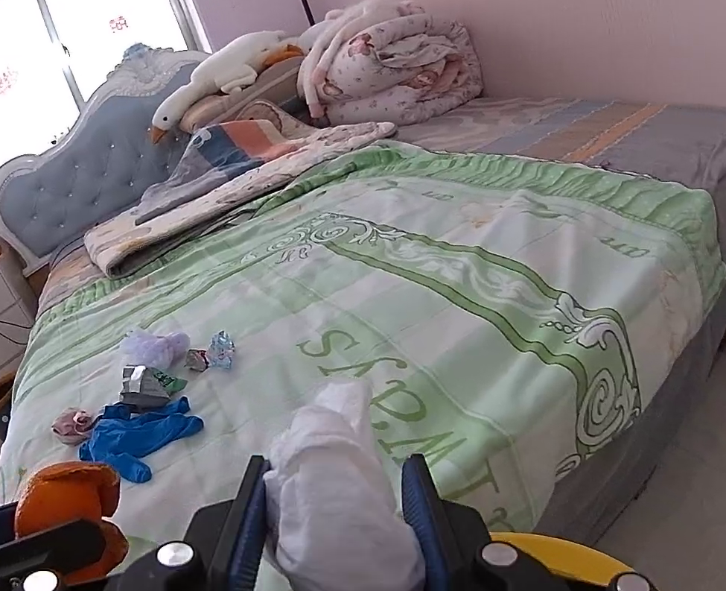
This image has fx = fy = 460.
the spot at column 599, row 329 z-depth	37.4 cm
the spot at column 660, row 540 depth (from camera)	62.2 cm
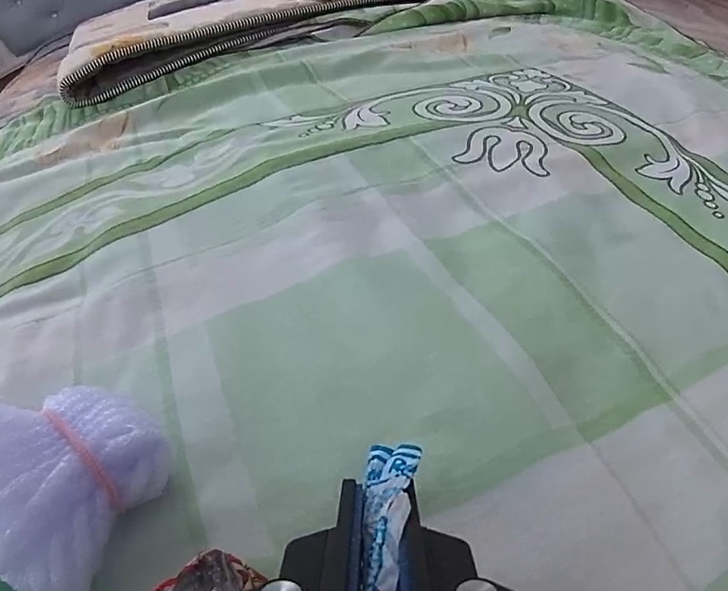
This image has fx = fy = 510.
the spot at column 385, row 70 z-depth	43.6 cm
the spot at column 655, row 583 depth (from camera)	11.0 cm
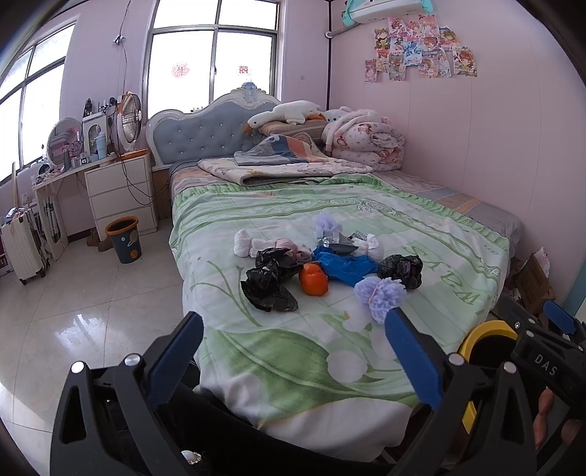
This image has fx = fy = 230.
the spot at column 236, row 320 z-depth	28.7 cm
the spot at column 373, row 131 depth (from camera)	143.8 cm
